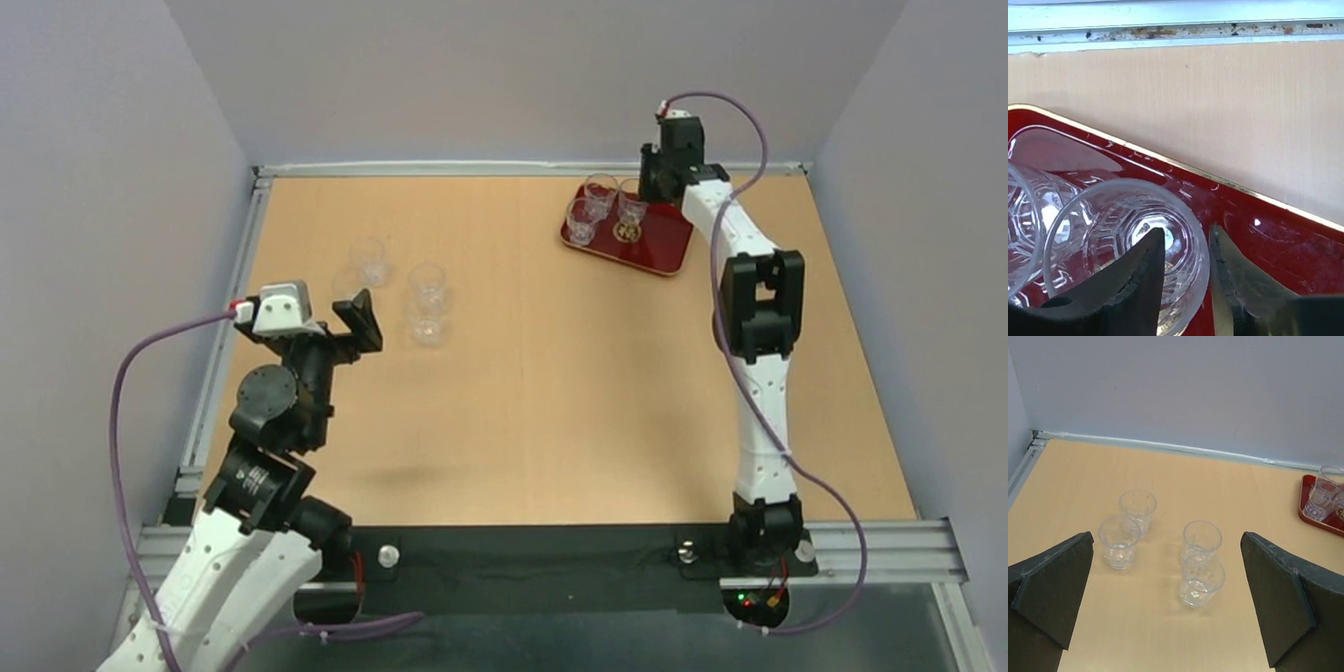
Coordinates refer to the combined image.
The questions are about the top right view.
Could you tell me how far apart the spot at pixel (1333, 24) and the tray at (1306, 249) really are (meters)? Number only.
0.136

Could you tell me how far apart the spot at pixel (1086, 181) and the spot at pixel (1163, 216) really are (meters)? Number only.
0.050

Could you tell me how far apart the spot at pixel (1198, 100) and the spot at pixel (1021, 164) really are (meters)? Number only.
0.107

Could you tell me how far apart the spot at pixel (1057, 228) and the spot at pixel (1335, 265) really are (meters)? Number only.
0.148

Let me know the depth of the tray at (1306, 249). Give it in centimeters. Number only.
19.1

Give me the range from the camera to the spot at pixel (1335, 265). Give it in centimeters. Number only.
18.8

